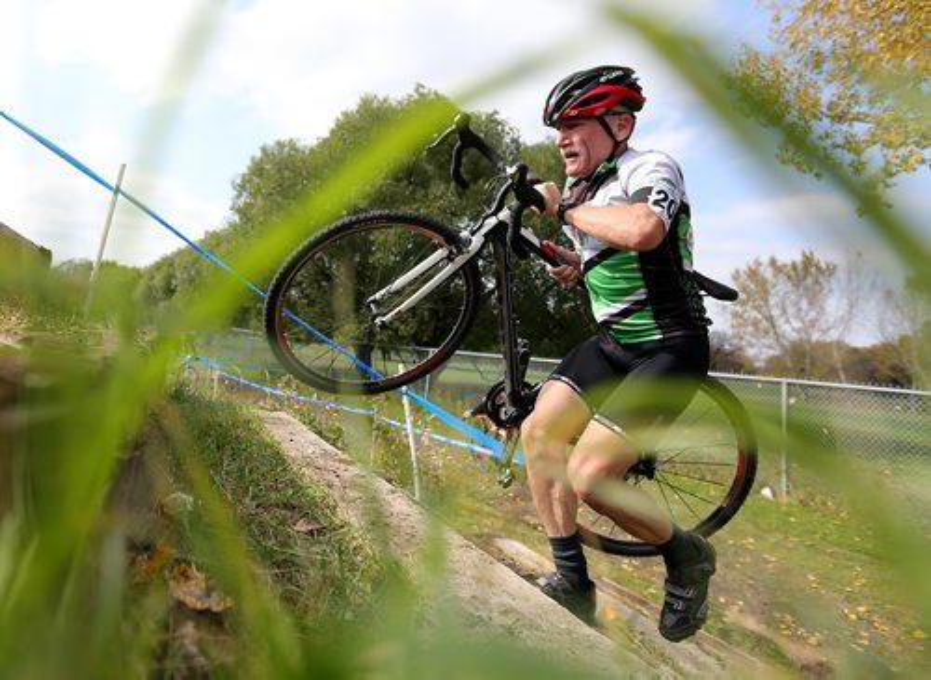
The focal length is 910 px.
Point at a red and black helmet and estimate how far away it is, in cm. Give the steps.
Location: (593, 94)
Opposite edges: (544, 107), (637, 82)
Apparent span = sqrt((637 - 544)**2 + (107 - 82)**2) = 96 px
Physical span ~ 27.1 cm
Depth = focal length * physical span / apparent span = 910 * 27.1 / 96 = 256.9 cm
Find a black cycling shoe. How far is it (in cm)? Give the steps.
Location: (688, 595)
Opposite edges: (671, 641), (706, 541)
Apparent span = sqrt((706 - 671)**2 + (641 - 541)**2) = 106 px
Physical span ~ 31.7 cm
Depth = focal length * physical span / apparent span = 910 * 31.7 / 106 = 272.1 cm
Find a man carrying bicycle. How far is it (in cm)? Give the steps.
Location: (622, 351)
Opposite edges: (611, 66), (667, 636)
Apparent span = sqrt((667 - 611)**2 + (636 - 66)**2) = 573 px
Physical span ~ 161.3 cm
Depth = focal length * physical span / apparent span = 910 * 161.3 / 573 = 256.2 cm
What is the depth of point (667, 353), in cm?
248.7
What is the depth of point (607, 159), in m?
2.66
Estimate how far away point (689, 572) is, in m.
2.69
